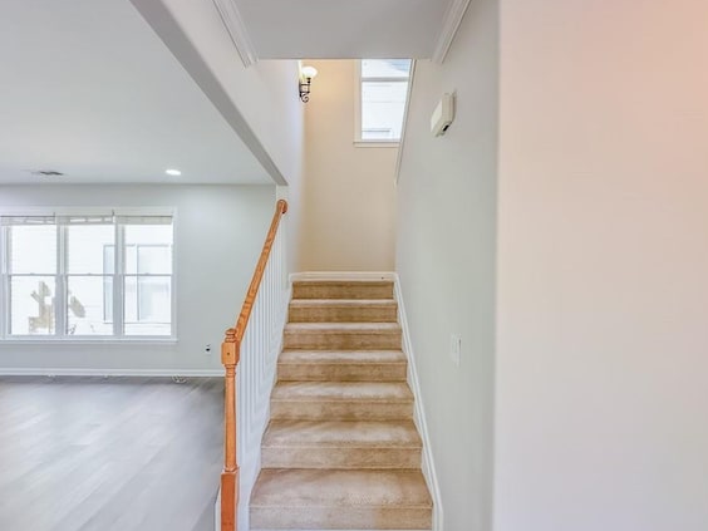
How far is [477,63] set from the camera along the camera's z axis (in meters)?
1.47

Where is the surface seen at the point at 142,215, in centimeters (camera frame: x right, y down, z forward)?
(-274, -64, 480)

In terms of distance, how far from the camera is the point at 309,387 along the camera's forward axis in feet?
8.63

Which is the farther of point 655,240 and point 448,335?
point 448,335

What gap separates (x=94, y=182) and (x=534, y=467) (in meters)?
5.50

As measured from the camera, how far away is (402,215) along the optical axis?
331 centimetres

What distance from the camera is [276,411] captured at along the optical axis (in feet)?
8.15

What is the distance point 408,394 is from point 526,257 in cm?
159

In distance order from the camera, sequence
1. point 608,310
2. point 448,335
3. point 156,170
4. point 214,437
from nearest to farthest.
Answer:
point 608,310
point 448,335
point 214,437
point 156,170

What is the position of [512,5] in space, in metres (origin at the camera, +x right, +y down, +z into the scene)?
(0.51, -0.84, 1.26)

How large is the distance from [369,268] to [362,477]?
2896mm

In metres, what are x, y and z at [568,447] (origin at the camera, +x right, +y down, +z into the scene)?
(0.70, 0.60, 1.25)

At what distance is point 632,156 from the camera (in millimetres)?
1270

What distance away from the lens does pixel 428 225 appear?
2.30 meters

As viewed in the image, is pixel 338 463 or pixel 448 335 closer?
pixel 448 335

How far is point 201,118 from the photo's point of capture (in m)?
2.61

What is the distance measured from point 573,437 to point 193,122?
112 inches

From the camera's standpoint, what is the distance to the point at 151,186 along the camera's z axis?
4.81 m

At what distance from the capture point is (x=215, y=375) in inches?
187

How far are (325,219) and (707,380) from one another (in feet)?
12.8

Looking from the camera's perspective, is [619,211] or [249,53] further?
[249,53]

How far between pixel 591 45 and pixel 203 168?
12.0 ft

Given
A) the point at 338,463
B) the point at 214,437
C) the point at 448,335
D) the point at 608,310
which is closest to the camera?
the point at 608,310
